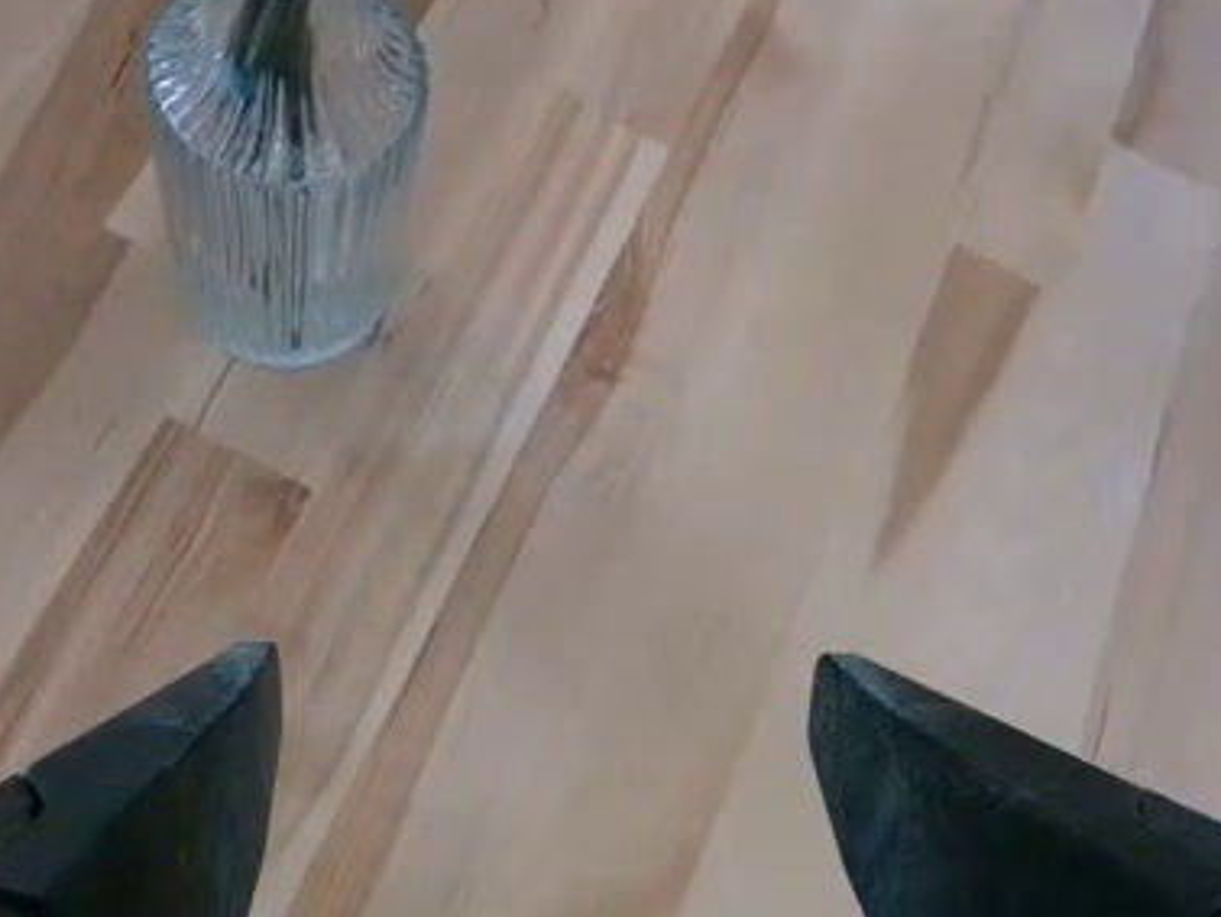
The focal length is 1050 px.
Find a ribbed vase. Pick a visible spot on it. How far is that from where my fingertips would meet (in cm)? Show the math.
Where the fingertips would meet: at (564, 708), depth ≈ 11.0 cm
Ribbed vase: at (286, 157), depth ≈ 21.0 cm
Ahead = object depth - fingertip depth = 21.0 - 11.0 = 10.0 cm
Right of the fingertips ≈ -4.6 cm
Down from the fingertips ≈ -9.3 cm
Total distance = √(ahead² + right² + down²) = √(10.0² + (-4.6)² + (-9.3)²) = 14.4 cm
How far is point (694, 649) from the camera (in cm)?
28.2
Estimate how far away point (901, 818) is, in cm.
8.9
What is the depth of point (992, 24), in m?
0.361
